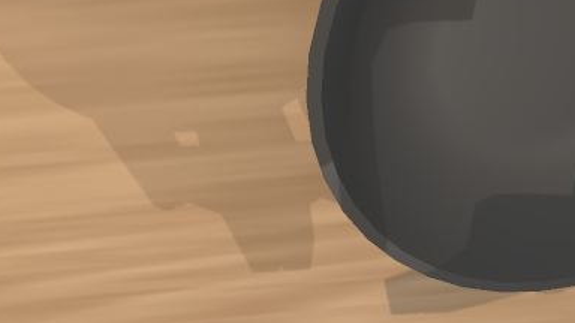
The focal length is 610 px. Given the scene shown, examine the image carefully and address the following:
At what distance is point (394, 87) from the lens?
5.66 inches

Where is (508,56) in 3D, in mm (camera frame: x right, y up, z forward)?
(52, 25, 144)

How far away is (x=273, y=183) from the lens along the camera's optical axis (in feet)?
0.524

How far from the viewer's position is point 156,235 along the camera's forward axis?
0.539ft

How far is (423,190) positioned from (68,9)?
0.306 feet

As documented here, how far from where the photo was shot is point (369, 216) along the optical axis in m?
0.138

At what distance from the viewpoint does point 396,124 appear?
0.482 ft

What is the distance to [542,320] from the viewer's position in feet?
0.625

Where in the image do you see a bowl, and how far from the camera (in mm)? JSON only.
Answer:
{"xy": [536, 78], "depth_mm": 147}

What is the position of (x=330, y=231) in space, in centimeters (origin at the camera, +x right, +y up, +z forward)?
(1.2, -1.9, 16.8)

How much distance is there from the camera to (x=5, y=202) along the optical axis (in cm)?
15.6

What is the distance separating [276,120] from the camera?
151mm
